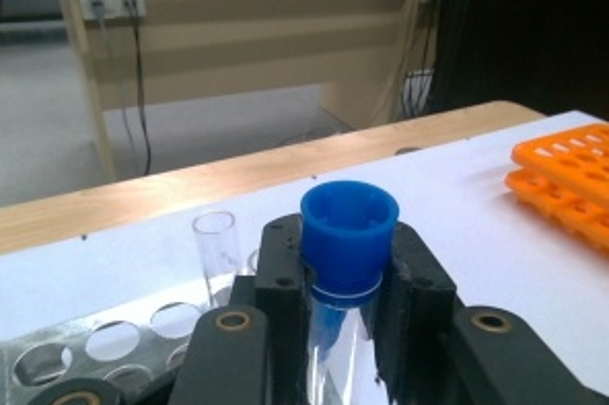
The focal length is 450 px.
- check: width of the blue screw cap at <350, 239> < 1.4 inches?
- yes
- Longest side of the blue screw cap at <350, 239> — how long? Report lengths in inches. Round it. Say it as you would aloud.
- one inch
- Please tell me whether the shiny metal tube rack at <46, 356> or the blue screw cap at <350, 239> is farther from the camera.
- the shiny metal tube rack
